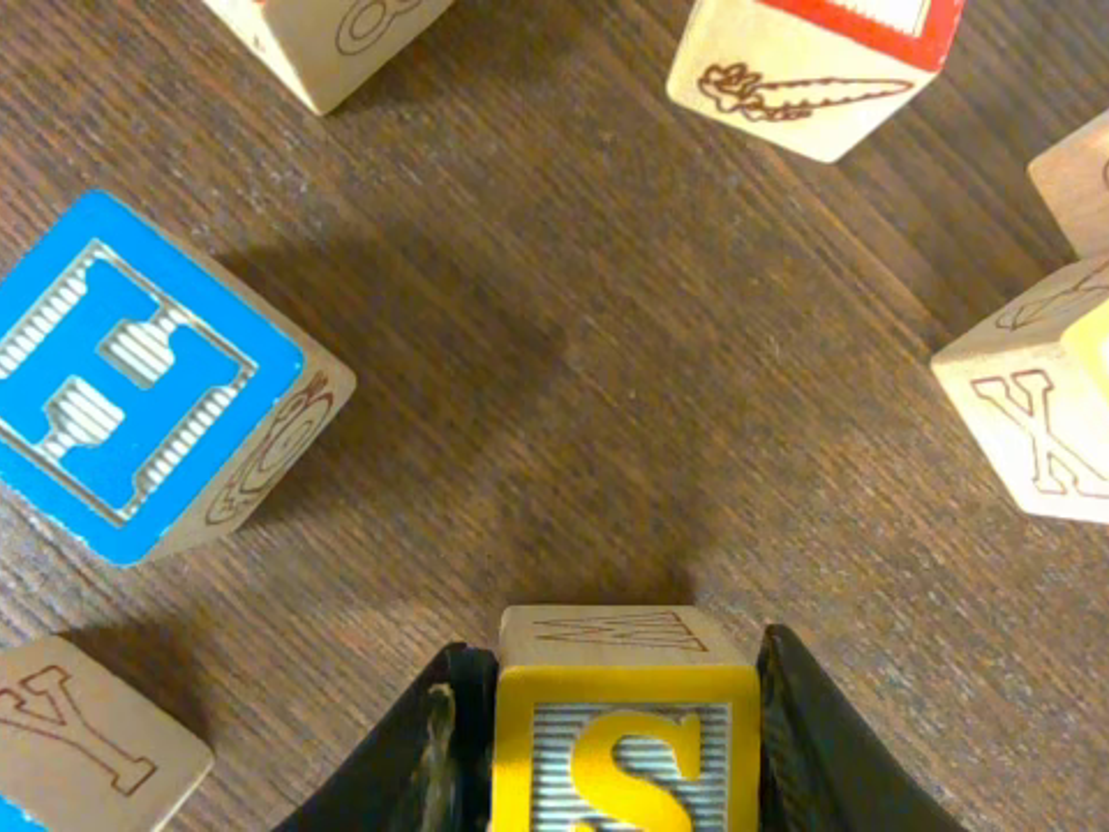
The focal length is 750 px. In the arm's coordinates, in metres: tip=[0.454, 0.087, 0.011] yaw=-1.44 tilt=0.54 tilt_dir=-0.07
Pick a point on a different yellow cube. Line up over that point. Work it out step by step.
Different yellow cube: pixel (627, 692)
Where the gripper would land: (592, 683)
Error right in the picture ≈ 0.002 m
Error up in the picture ≈ 0.004 m
Picture right, in the arm's axes = (cos(yaw), sin(yaw)) = (cos(-1.44), sin(-1.44)) = (0.130, -0.991)
Picture up, in the arm's axes = (-sin(yaw), cos(yaw)) = (0.991, 0.130)
Move = error right * picture right + error up * picture up = 0.002 * (0.130, -0.991) + 0.004 * (0.991, 0.130) = (0.004, -0.001) m
Target = tip + move = (0.454, 0.087) + (0.004, -0.001) = (0.458, 0.086) m
Length of the move = sqrt(0.004^2 + (-0.001)^2) = 0.004 m
Lined up before the move (within 0.02 m)? 0.004 < 0.02, so yes
